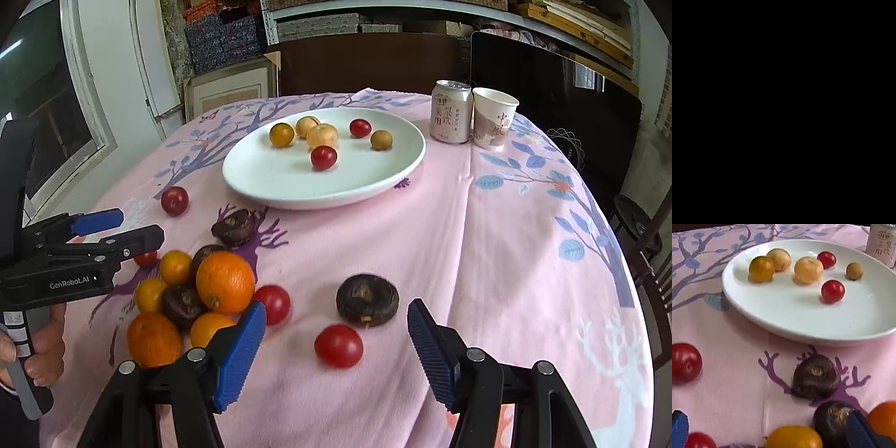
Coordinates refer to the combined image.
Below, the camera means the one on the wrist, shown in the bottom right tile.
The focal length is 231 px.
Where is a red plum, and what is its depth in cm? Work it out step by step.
Location: (681, 362)
Edges: (673, 343), (689, 382)
Size in the image = √((689 - 673)² + (382 - 343)²) = 42 px
Physical size ≈ 3.8 cm
Depth = focal length · physical size / size in the image = 231 · 3.8 / 42 = 20.9 cm
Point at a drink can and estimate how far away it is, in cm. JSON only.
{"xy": [884, 241], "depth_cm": 34.1}
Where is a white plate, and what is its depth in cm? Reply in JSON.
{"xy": [845, 324], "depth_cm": 25.8}
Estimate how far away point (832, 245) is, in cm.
36.0
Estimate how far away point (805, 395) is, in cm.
18.9
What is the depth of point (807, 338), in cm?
21.1
